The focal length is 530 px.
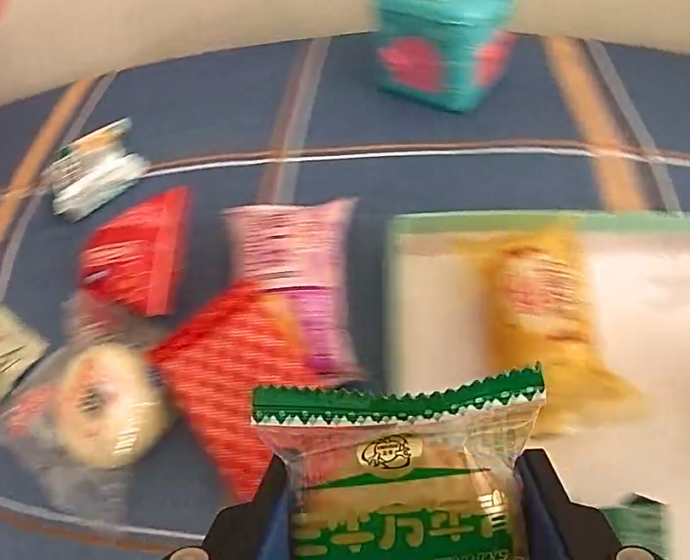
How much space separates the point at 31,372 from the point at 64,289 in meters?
0.056

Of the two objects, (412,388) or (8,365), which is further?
(8,365)

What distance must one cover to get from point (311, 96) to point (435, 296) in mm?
189

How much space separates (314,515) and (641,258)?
244 mm

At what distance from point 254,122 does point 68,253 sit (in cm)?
15.3

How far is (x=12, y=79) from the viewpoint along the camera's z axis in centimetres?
46.2

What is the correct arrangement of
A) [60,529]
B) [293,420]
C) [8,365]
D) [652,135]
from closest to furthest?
[293,420] → [60,529] → [8,365] → [652,135]

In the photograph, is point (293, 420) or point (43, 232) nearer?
point (293, 420)

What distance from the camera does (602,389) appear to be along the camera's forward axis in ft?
0.604

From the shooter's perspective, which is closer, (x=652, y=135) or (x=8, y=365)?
(x=8, y=365)

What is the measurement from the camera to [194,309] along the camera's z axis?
272 mm

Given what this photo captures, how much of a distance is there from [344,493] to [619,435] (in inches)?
6.70

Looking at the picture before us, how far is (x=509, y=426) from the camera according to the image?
98mm

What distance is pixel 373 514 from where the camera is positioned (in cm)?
9.3

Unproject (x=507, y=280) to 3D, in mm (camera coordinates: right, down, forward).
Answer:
(66, -1, 205)

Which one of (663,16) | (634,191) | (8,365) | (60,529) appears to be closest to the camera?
(60,529)

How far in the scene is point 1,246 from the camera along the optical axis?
0.323 m

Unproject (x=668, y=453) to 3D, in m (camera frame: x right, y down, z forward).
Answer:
(0.148, 0.078, 0.199)

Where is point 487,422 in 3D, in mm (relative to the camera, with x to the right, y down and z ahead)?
(28, 28, 98)

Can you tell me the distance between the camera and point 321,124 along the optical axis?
0.343 m

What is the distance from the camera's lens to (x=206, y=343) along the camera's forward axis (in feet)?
0.712

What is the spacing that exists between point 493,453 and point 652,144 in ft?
0.995

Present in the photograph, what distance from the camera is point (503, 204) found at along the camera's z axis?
28.5 cm
